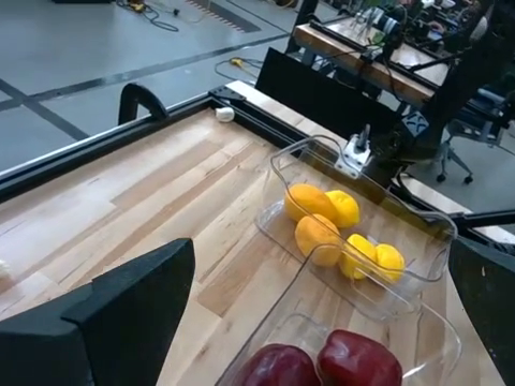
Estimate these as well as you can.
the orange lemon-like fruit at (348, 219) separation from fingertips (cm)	43.1
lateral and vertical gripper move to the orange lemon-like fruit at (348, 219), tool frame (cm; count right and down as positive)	(7.1, 16.0)
